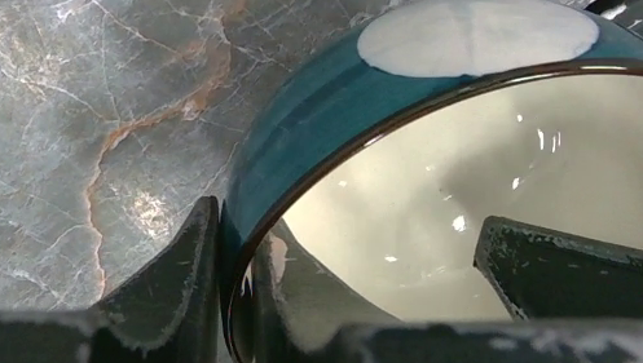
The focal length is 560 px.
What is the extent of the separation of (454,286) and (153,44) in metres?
0.11

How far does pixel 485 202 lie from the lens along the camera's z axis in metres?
0.17

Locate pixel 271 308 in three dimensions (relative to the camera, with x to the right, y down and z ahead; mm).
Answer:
(-7, 17, 78)

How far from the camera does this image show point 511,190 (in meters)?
0.17

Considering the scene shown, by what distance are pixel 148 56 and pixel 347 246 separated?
0.266ft

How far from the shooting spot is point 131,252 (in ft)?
0.60

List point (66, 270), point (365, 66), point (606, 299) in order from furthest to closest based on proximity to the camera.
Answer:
point (66, 270) → point (606, 299) → point (365, 66)

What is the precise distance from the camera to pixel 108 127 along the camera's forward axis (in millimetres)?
165

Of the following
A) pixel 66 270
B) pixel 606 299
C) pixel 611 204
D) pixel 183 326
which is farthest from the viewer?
pixel 66 270

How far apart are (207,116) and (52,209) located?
0.190ft

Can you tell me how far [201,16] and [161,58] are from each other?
18mm

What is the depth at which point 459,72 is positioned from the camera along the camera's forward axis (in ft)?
0.31

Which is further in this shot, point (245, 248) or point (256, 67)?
point (256, 67)

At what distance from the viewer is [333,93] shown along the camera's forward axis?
10.2 cm

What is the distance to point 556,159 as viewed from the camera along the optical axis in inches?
6.28

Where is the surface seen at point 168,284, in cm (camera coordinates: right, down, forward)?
(-2.4, 1.6, 8.7)

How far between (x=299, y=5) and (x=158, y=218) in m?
0.08

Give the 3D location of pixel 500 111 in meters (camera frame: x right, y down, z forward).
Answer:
(0.047, -0.019, 0.157)

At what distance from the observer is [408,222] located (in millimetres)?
170

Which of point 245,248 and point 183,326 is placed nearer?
point 183,326

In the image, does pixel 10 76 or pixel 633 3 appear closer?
pixel 10 76

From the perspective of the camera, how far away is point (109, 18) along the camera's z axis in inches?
6.01

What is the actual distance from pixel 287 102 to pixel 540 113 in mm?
76
